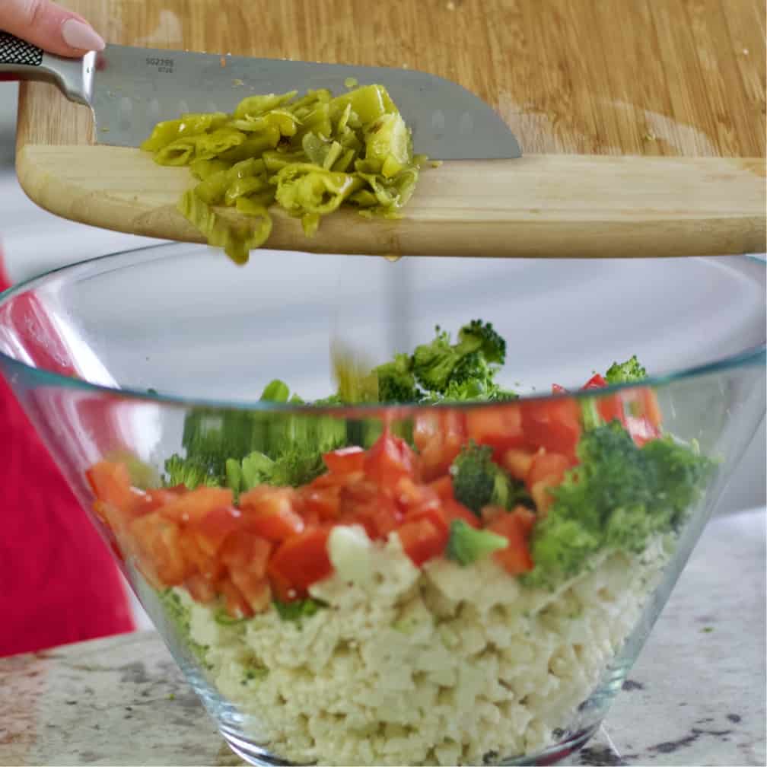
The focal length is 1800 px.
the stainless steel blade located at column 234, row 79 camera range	0.749 meters
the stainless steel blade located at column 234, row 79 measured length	0.175 meters
